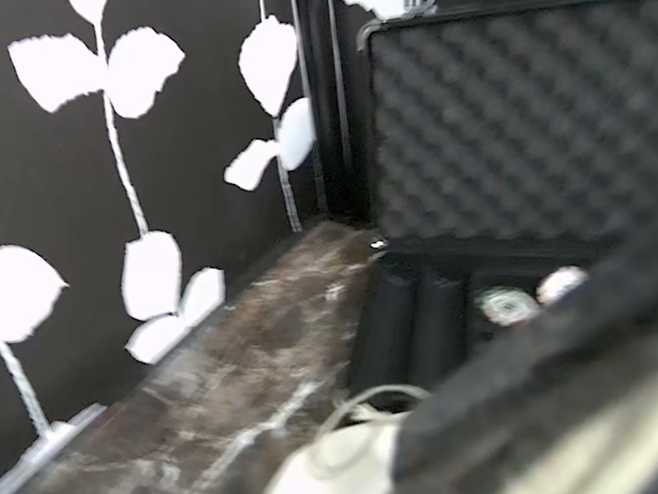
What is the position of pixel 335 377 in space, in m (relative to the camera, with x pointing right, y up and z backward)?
(0.002, -0.113, -0.512)

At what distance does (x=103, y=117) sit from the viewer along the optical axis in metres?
0.479

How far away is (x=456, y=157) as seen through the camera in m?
0.558

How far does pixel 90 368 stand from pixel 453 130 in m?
0.416

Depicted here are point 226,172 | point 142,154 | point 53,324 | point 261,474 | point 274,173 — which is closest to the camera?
point 261,474

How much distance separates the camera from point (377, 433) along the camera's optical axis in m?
0.311

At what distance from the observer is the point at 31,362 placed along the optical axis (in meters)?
0.463

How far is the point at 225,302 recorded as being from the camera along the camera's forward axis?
2.128ft

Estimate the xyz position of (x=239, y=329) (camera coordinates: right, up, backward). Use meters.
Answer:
(-0.100, -0.084, -0.582)

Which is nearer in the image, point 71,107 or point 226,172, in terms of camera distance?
point 71,107

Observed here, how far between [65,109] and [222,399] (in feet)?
0.927

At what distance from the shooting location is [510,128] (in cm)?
53.6

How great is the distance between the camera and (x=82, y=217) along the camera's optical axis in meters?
0.480

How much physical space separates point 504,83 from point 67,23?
1.243 feet

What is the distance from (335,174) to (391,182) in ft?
0.674

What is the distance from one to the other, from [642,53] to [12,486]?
2.091 feet

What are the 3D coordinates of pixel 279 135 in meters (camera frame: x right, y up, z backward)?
(-0.067, 0.129, -0.691)

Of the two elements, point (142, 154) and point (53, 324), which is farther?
point (142, 154)

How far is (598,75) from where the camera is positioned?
0.503m

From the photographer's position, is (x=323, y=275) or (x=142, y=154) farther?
(x=323, y=275)

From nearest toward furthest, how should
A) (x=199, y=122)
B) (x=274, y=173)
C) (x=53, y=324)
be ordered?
1. (x=53, y=324)
2. (x=199, y=122)
3. (x=274, y=173)

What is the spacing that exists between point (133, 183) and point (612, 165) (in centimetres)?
43.7

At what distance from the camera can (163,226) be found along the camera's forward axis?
563 mm
